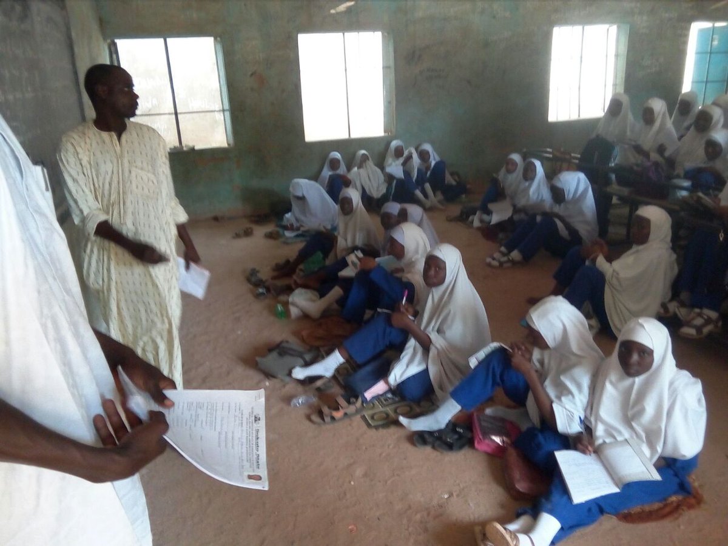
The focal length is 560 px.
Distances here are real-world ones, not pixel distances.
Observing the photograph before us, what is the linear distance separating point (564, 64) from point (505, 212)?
3670 millimetres

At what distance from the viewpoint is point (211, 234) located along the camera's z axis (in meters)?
6.64

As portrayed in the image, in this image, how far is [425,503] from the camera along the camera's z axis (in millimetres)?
2346

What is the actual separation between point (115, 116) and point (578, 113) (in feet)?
25.9

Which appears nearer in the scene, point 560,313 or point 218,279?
point 560,313

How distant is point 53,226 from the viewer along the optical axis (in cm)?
97

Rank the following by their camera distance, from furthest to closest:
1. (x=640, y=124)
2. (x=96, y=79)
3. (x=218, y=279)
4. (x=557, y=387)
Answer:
(x=640, y=124)
(x=218, y=279)
(x=557, y=387)
(x=96, y=79)

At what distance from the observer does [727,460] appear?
8.18 ft

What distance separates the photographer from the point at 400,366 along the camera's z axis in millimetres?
3008

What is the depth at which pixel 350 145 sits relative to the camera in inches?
298

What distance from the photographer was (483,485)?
243 centimetres

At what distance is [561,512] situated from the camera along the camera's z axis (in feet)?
6.90

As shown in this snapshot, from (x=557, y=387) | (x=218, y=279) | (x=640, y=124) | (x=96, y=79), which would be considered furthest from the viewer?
(x=640, y=124)

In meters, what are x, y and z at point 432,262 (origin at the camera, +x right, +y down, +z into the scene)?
(0.37, -0.05, 2.99)

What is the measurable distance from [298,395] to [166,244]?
4.03 feet

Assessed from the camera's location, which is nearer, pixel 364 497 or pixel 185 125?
pixel 364 497

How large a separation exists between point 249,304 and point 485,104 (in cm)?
505

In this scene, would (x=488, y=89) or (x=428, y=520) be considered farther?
(x=488, y=89)

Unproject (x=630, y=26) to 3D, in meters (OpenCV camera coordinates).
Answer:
(3.87, -3.58, 8.07)

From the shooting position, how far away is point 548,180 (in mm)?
7012

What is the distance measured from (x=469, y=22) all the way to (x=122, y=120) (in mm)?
6317

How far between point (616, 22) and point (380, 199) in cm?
436

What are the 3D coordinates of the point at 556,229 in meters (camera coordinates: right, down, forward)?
(1.75, -0.40, 5.05)
